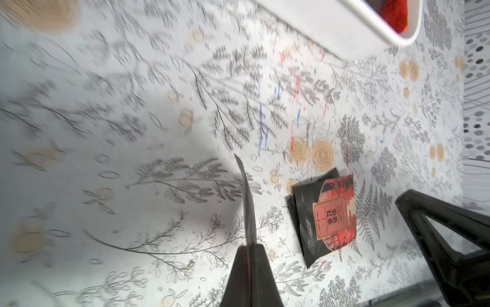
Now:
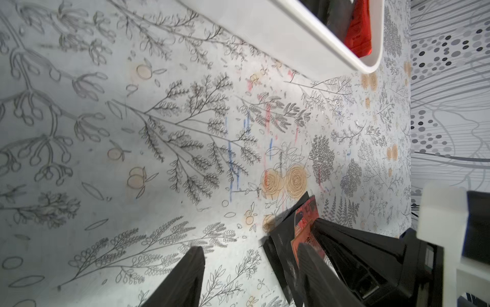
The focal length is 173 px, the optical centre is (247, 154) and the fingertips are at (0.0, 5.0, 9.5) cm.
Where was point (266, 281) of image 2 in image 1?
[287, 242]
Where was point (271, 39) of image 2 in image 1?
[303, 12]
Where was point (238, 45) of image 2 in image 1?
[274, 22]
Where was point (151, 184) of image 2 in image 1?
[196, 126]
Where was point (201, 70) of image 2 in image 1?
[241, 40]
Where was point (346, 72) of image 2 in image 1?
[378, 49]
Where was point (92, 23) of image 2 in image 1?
out of view
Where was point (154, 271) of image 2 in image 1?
[192, 197]
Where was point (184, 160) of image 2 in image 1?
[223, 111]
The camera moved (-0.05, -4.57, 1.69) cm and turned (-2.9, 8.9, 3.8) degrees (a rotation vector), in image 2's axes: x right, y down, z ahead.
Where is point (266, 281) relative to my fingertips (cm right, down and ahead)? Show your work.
Match in image 1: (287, 242)
Lens distortion: small
Without the rotation = (287, 242) rotated by (2.9, -8.9, -3.8) degrees = (264, 227)
Disparity in y = 227 - 281 = -54 px
Pixels from centre = 227 - 154 = 73 px
Depth = (focal length * move down - pixels from centre * move ahead) / disparity = (173 * (-4.57) - 73 * 1.69) / (-54) = (-790.61 - 123.37) / (-54) = -913.98 / (-54) = 16.9 cm
Right of the camera: about 1.8 cm
Down from the camera: about 11.7 cm
From the fingertips = (right, down, depth) - fingertips = (1.8, 11.7, 16.9) - (0.0, 5.0, 9.5) = (1.8, 6.7, 7.4) cm
Between the fingers? no
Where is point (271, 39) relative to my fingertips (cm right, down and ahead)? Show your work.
Match in image 1: (303, 12)
Lens distortion: small, but non-square pixels can throw off triangulation
Depth: about 14.7 cm
Right of the camera: about 2.0 cm
Down from the camera: about -9.2 cm
From the fingertips = (right, down, depth) - fingertips = (2.0, -9.2, 14.7) - (0.0, 5.0, 9.5) = (2.0, -14.2, 5.2) cm
Between the fingers? no
